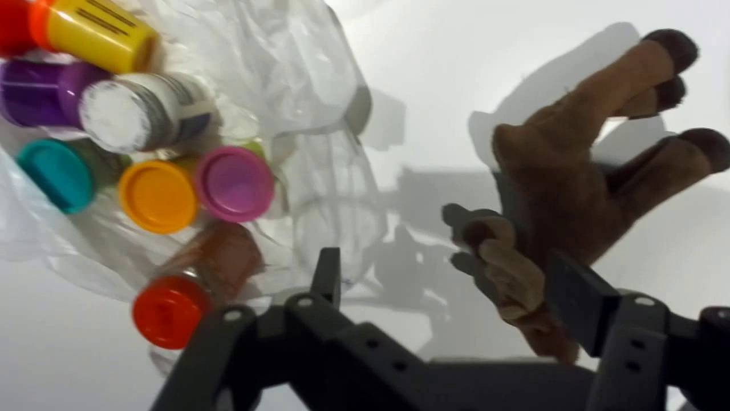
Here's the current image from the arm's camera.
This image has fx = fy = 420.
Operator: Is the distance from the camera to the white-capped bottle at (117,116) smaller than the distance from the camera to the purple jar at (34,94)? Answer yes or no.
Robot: Yes
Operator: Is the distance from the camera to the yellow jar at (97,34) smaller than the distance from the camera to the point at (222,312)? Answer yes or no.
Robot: No
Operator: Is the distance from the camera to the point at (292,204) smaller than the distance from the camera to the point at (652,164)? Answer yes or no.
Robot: No
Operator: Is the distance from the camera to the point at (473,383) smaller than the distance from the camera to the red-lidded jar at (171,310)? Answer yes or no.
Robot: Yes
